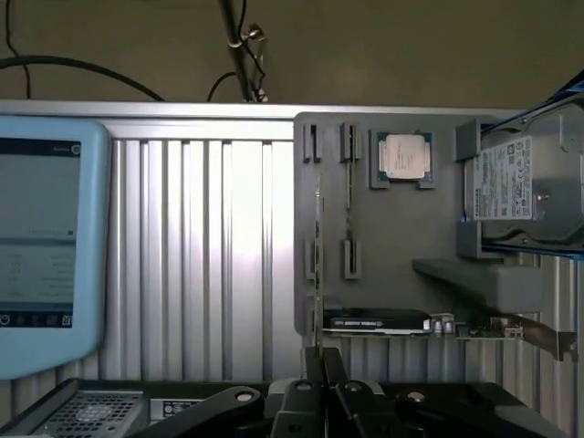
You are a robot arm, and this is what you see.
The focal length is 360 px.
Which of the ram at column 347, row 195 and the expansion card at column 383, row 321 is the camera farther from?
ram

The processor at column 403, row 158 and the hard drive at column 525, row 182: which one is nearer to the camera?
hard drive

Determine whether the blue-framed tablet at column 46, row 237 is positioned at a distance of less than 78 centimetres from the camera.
yes

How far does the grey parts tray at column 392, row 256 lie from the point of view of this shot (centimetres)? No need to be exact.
35

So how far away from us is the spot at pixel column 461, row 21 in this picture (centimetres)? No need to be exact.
126

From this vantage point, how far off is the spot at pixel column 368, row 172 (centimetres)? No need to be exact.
35

